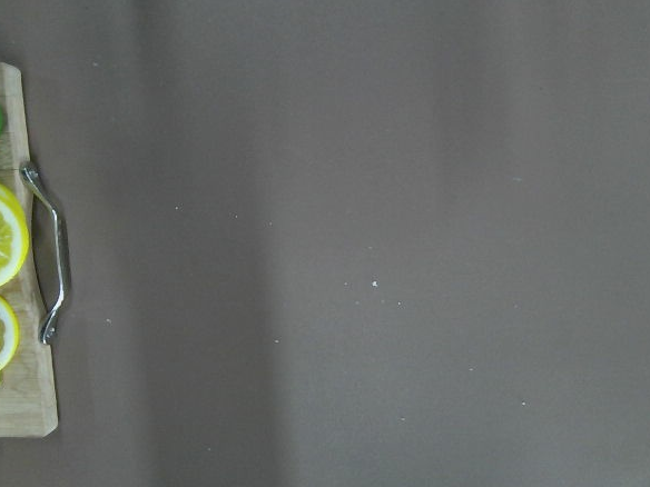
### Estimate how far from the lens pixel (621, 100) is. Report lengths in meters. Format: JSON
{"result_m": 0.307}

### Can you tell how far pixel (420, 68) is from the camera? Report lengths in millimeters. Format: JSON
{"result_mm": 312}

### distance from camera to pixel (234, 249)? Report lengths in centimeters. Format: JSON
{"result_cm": 33.2}

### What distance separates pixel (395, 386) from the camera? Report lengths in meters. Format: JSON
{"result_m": 0.335}

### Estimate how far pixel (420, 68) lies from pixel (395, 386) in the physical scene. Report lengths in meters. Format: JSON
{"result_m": 0.201}

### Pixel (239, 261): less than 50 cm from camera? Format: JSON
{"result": true}

